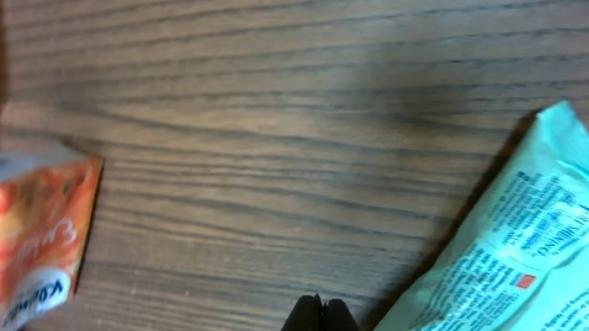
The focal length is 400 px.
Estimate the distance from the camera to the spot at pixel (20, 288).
165mm
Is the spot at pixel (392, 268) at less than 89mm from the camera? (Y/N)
N
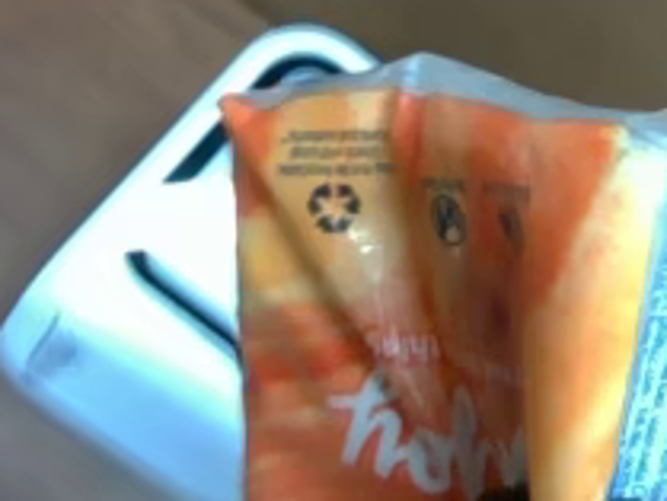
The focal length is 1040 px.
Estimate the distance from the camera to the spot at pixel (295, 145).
106mm
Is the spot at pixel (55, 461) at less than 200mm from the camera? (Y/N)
N
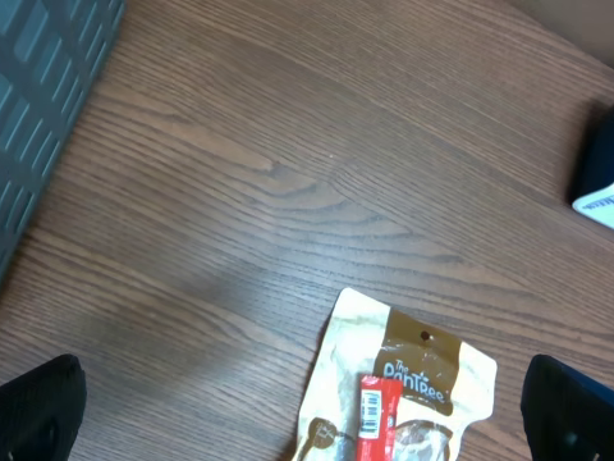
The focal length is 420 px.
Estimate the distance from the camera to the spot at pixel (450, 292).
363mm
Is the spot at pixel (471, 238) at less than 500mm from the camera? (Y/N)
Y
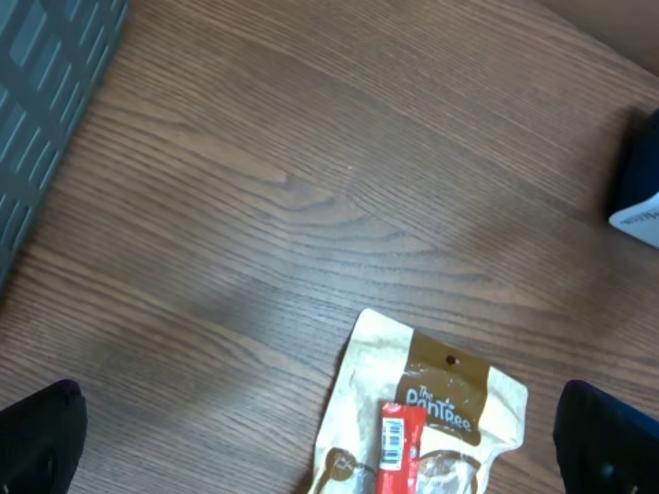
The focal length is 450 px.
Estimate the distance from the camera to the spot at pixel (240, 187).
327mm
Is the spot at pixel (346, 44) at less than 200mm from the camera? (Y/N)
N
